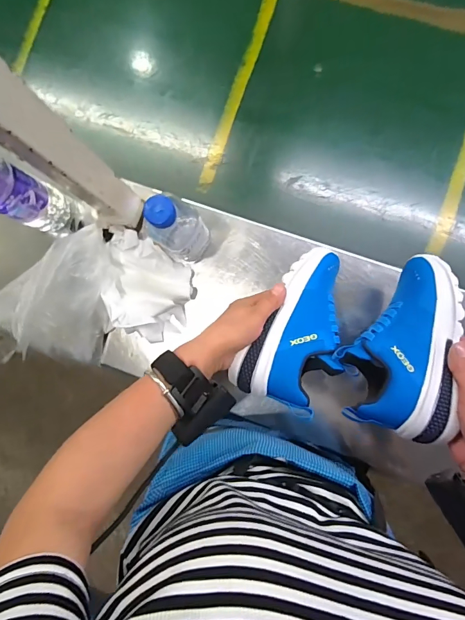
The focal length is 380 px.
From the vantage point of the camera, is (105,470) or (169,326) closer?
(105,470)

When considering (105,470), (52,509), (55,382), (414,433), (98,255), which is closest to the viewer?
(52,509)

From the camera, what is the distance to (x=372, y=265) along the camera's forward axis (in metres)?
0.524

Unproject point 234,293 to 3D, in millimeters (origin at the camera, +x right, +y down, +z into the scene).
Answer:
(3, -23, 540)

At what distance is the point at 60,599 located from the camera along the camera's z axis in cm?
21.4

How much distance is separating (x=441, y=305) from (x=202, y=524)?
30.4 cm

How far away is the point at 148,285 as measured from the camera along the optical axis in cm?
51.5

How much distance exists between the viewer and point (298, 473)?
0.394 m

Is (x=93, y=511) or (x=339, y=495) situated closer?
(x=93, y=511)

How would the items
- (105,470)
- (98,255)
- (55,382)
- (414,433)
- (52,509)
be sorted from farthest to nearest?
(55,382), (98,255), (414,433), (105,470), (52,509)

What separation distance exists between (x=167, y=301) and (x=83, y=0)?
0.518 metres

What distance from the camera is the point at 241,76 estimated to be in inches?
22.19

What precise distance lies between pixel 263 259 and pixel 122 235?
0.200 m

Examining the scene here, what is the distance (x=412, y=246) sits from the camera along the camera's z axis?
21.69 inches

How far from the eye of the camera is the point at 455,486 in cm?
37.1

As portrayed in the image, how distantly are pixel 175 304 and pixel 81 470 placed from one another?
276 millimetres

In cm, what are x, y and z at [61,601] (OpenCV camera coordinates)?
(-9.7, 16.5, 21.4)

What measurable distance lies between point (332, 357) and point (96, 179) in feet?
1.029

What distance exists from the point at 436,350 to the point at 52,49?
27.76 inches

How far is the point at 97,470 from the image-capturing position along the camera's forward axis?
11.33 inches

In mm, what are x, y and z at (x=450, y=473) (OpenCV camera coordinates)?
(218, 164, 377)

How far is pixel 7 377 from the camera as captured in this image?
1.271m
